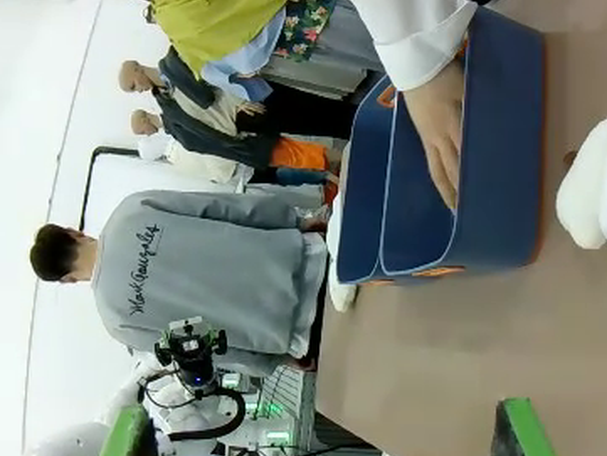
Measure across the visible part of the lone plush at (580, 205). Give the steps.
Physical size ≈ 7.7 cm
Edge pixels: (579, 246), (584, 141)
Size in the image = √((584 - 579)² + (246 - 141)²) = 105 px
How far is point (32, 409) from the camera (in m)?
4.394
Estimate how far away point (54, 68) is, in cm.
467.0
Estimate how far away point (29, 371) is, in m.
4.412
